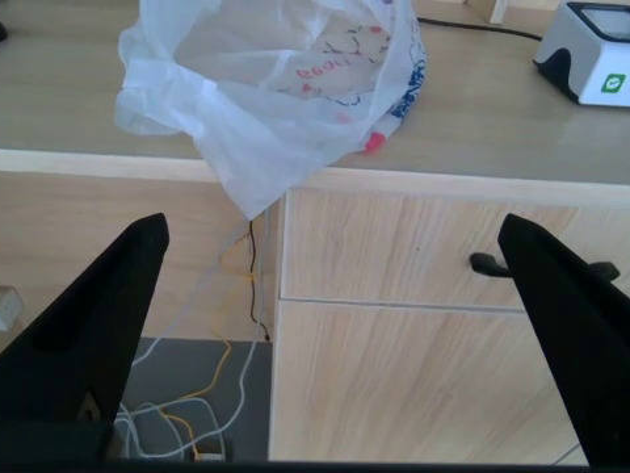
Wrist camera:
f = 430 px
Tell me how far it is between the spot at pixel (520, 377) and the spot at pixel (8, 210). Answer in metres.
0.991 metres
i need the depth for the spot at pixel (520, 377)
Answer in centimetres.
49.9 centimetres
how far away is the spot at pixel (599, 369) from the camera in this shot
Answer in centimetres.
8.8 centimetres
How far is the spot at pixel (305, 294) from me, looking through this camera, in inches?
15.4 inches
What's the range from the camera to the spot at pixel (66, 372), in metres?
0.073 metres
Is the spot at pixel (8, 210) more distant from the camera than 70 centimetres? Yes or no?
yes
